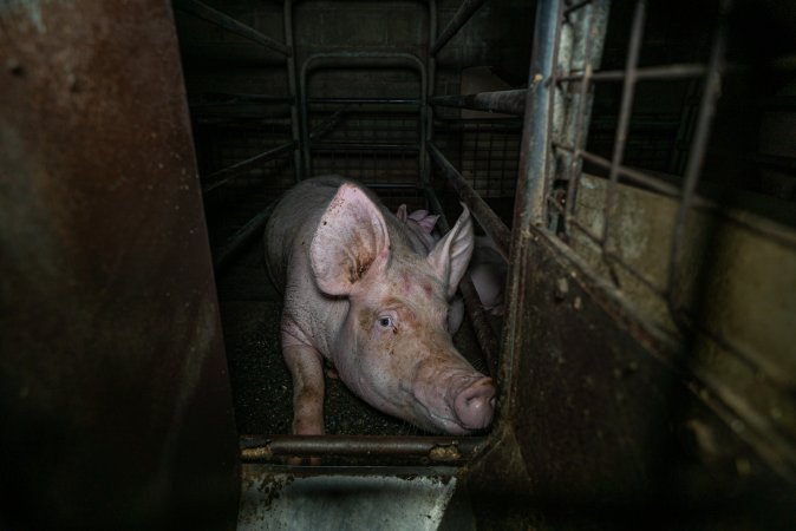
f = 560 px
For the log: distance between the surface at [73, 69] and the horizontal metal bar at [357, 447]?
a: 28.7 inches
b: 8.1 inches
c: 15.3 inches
a

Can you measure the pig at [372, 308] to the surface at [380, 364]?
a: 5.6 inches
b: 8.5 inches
a

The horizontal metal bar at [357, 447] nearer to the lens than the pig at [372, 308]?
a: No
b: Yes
b

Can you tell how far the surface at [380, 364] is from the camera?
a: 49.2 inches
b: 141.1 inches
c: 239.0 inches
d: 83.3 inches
a

